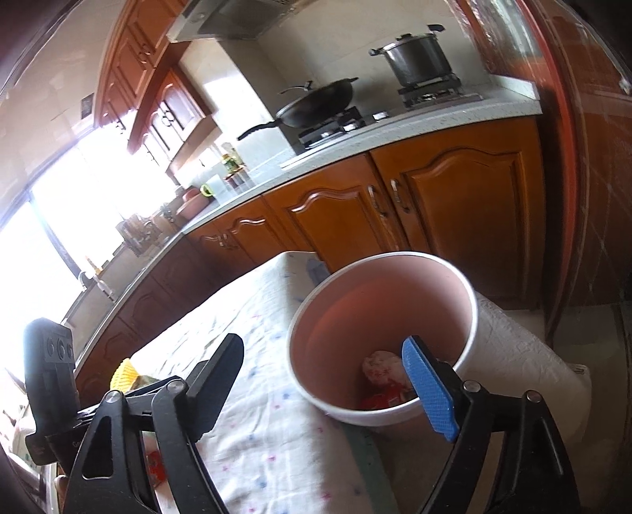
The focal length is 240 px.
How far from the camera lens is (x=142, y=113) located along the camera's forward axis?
102.8cm

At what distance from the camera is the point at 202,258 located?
5.067ft

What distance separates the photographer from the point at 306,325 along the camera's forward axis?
0.294 m

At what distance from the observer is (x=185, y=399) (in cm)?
6.8

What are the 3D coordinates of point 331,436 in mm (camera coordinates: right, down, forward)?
(11, 160, 197)

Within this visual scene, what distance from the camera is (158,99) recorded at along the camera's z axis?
97.1 centimetres

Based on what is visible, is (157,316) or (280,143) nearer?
(280,143)

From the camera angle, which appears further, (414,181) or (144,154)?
(144,154)

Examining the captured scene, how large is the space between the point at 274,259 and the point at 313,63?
1018 millimetres

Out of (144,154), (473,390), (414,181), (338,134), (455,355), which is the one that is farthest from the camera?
(144,154)

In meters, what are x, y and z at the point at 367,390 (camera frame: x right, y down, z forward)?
(0.073, 0.187, 0.348)

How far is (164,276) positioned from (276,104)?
4.012ft

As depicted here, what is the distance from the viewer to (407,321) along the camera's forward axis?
33.8cm

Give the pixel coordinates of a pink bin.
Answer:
[466, 316]

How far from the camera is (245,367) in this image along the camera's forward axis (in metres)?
0.315

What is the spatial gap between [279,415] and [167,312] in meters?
1.474

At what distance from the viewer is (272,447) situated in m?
0.197

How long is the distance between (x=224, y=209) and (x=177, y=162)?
3.598ft
